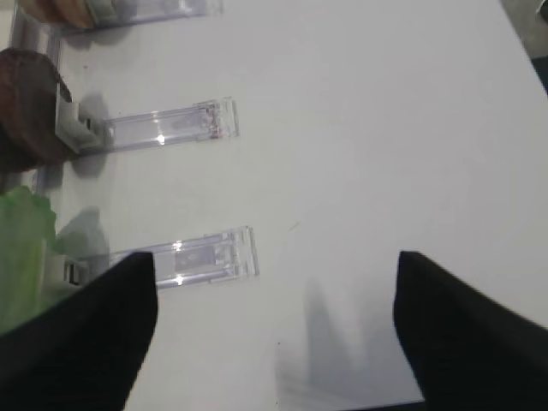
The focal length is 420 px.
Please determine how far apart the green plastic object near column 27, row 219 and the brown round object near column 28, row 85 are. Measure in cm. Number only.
9.8

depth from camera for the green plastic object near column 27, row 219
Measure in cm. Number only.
27.8

